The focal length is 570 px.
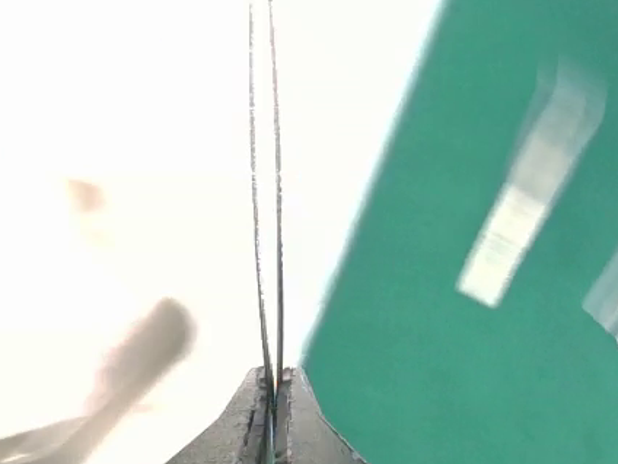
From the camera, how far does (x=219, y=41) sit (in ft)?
0.580

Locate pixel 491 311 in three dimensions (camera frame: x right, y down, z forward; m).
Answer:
(0.097, 0.042, 0.297)

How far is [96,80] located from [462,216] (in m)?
0.166

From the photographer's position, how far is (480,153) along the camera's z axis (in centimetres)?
25.3

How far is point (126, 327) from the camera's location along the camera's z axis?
18.8 centimetres

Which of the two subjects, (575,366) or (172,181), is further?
(575,366)

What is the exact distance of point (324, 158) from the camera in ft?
0.692

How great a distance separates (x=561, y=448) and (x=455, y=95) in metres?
0.297

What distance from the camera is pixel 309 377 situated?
24.1 cm

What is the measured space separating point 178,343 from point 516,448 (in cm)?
26.6

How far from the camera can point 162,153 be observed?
178mm

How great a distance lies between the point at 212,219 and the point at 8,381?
82 millimetres

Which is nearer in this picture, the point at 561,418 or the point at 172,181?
the point at 172,181

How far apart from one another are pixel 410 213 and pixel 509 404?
16.8 cm

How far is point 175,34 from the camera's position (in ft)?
0.555

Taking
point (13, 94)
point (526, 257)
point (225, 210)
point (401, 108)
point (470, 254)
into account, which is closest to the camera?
point (13, 94)

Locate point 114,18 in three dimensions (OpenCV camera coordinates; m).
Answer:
(-0.053, -0.058, 0.159)

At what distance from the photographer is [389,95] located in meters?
0.218

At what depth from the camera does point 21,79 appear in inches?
5.94

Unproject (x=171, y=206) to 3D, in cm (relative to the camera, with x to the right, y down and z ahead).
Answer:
(-4.4, -0.8, 18.4)

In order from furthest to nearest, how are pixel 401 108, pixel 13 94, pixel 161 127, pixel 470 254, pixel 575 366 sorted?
pixel 575 366
pixel 470 254
pixel 401 108
pixel 161 127
pixel 13 94

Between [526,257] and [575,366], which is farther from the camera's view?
[575,366]

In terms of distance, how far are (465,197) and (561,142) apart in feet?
0.216
